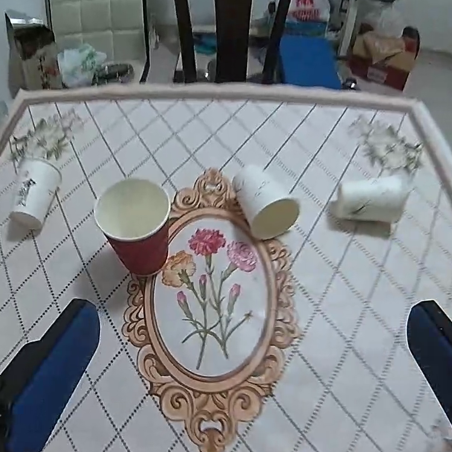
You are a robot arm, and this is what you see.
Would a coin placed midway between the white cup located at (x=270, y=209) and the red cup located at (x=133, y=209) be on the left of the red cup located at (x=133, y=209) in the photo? No
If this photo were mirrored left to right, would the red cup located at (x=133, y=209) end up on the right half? Yes
